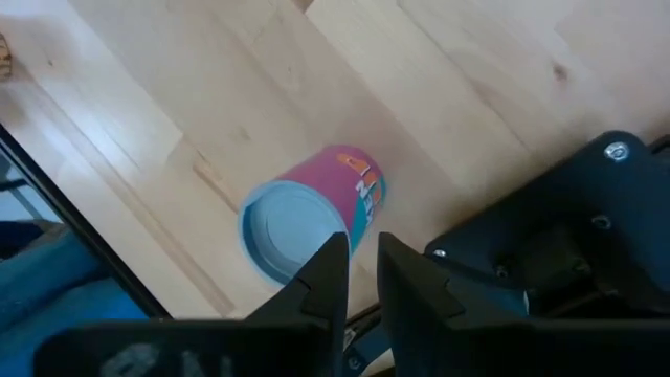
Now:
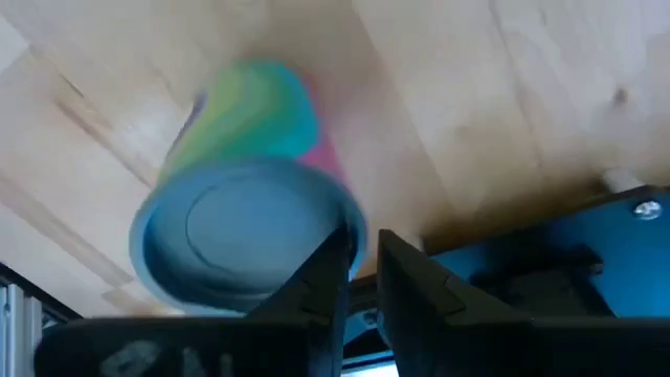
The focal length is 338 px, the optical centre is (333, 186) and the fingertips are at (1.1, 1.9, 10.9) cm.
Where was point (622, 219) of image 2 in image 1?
[600, 166]
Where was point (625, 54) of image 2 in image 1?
[543, 39]
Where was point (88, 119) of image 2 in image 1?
[209, 176]
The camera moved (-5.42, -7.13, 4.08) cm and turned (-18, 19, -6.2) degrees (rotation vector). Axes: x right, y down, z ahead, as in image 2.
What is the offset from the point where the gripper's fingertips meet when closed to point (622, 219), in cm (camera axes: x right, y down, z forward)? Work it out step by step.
In image 1: (600, 166)
Lens distortion: small
With the camera's turn undone = (600, 166) rotated by (18, -19, 6.2) degrees = (465, 87)
Parallax in x = 465 - 622 = -157 px
Pixels from centre = 465 - 333 = 132 px
Depth = (focal length * move right - pixels from centre * move ahead) / parallax = (338 * (-5.42) - 132 * 4.08) / (-157) = (-1831.96 - 538.56) / (-157) = -2370.52 / (-157) = 15.1 cm
Right of the camera ≈ 13.1 cm
Down from the camera ≈ 1.5 cm
From the fingertips = (right, down, depth) - fingertips = (13.1, 1.5, 15.1) - (1.1, 1.9, 10.9) = (12.0, -0.4, 4.2) cm
Between the fingers? no
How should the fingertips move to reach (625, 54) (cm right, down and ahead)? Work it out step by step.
In image 1: (543, 39)
Lens distortion: small
With the camera's turn undone = (543, 39) rotated by (18, -19, 6.2) degrees = (453, -54)
Parallax in x = 453 - 625 = -172 px
Pixels from centre = 453 - 333 = 120 px
Depth = (focal length * move right - pixels from centre * move ahead) / parallax = (338 * (-5.42) - 120 * 4.08) / (-172) = (-1831.96 - 489.6) / (-172) = -2321.56 / (-172) = 13.5 cm
Right of the camera = (x - centre x) * depth / focal length = (625 - 333) * 13.5 / 338 = 11.7 cm
Down from the camera = (y - centre y) * depth / focal length = (54 - 186) * 13.5 / 338 = -5.3 cm
From the fingertips = (right, down, depth) - fingertips = (11.7, -5.3, 13.5) - (1.1, 1.9, 10.9) = (10.6, -7.2, 2.6) cm
Between the fingers? no
